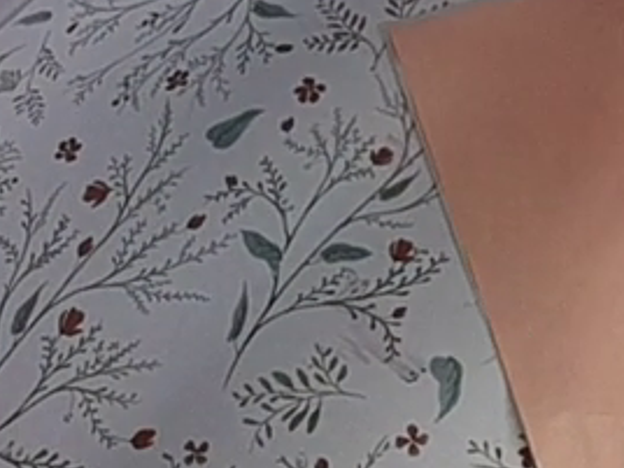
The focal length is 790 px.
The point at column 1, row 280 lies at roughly 403 mm from the camera.
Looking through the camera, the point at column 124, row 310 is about 376 mm away.
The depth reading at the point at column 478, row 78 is 391 mm.
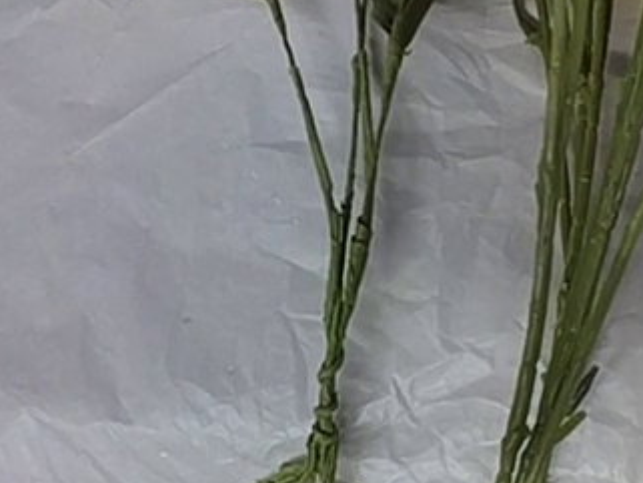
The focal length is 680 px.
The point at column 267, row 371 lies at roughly 205 mm from the camera.
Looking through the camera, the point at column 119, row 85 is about 244 mm away.
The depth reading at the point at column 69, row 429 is 229 mm.
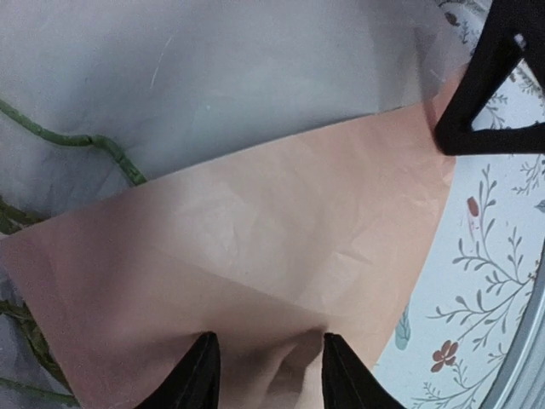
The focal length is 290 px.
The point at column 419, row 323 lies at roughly 119 mm from the camera.
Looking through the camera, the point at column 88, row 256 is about 99 mm away.
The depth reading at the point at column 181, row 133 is 115 mm.
